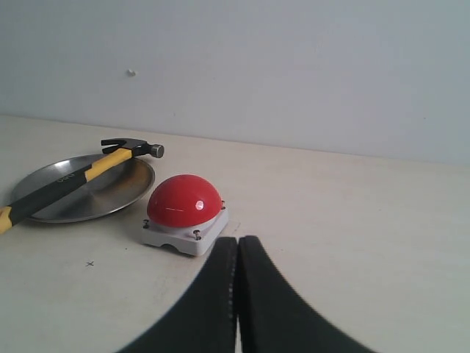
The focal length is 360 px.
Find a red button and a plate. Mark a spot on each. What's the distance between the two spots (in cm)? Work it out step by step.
Red button: at (185, 200), depth ≈ 42.0 cm
Plate: at (123, 184), depth ≈ 58.9 cm
Offset in the image plane ≈ 12.4 cm
Depth offset = 58.9 − 42.0 = 16.9 cm
Total distance = √(offset in the image plane² + depth offset²) = √(12.4² + 16.9²) = 21.0 cm
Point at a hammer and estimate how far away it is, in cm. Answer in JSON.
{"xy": [126, 148], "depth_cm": 60.4}
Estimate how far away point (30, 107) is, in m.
0.897
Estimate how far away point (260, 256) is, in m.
0.101
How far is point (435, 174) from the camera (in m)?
0.611
